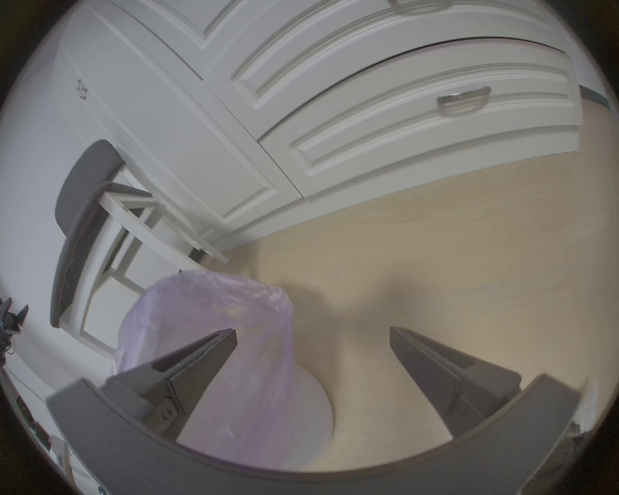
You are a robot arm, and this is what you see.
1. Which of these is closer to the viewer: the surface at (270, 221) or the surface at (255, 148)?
the surface at (255, 148)
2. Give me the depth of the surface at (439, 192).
11 in
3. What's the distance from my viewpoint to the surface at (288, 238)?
21 in
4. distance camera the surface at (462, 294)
7 in
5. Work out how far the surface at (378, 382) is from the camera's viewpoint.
7 in
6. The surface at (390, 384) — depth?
6 in
